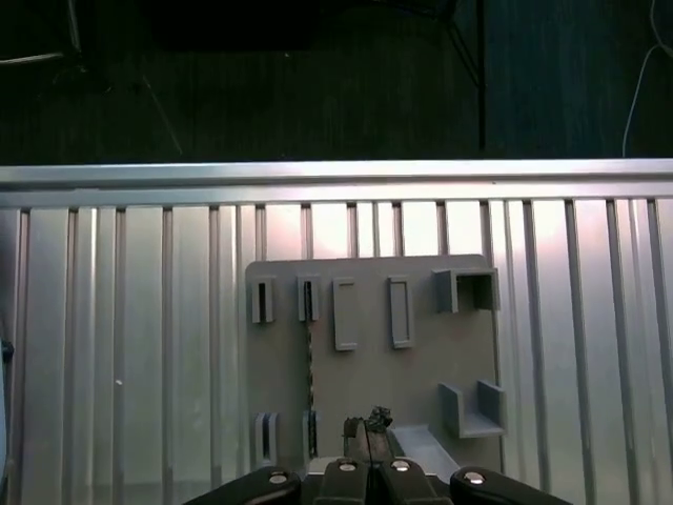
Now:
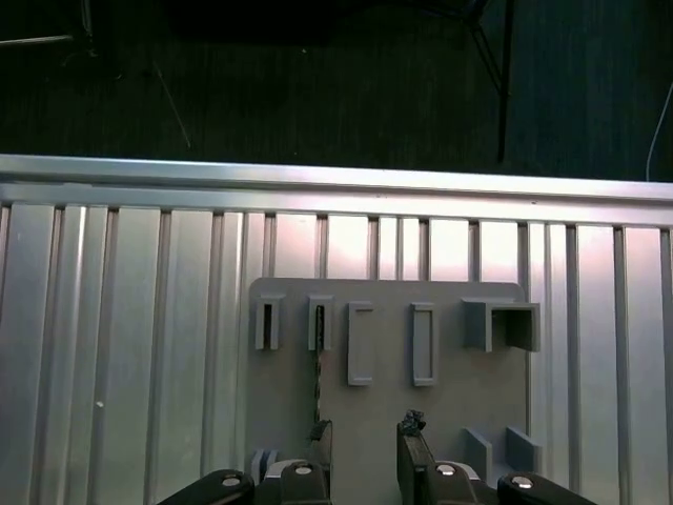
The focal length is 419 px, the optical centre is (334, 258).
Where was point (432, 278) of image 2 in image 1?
[406, 253]
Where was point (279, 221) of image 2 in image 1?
[268, 211]
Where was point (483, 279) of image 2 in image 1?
[451, 252]
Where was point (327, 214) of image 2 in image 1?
[310, 203]
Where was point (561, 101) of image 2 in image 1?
[536, 89]
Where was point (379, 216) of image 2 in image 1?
[356, 202]
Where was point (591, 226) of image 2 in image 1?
[545, 201]
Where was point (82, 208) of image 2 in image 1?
[93, 210]
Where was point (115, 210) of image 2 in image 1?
[122, 210]
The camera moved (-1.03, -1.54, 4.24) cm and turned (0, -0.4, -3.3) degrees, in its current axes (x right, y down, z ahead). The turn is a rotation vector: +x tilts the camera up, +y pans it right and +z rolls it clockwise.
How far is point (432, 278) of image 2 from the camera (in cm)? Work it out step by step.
In image 1: (406, 253)
Lens distortion: small
Without the rotation = (406, 253) rotated by (0, 0.4, 3.3) degrees = (409, 257)
Parallax in x = 409 - 432 = -23 px
Pixels from centre = 409 - 334 = 75 px
Depth = (focal length × move right - pixels from centre × move ahead) / parallax = (419 × (-1.03) - 75 × 4.24) / (-23) = (-431.57 - 318) / (-23) = -749.57 / (-23) = 32.6 cm
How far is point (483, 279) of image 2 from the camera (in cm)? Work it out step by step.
In image 1: (451, 252)
Lens distortion: small
Without the rotation = (451, 252) rotated by (0, 0.4, 3.3) degrees = (454, 259)
Parallax in x = 454 - 483 = -29 px
Pixels from centre = 454 - 334 = 120 px
Depth = (focal length × move right - pixels from centre × move ahead) / parallax = (419 × (-1.03) - 120 × 4.24) / (-29) = (-431.57 - 508.8) / (-29) = -940.37 / (-29) = 32.4 cm
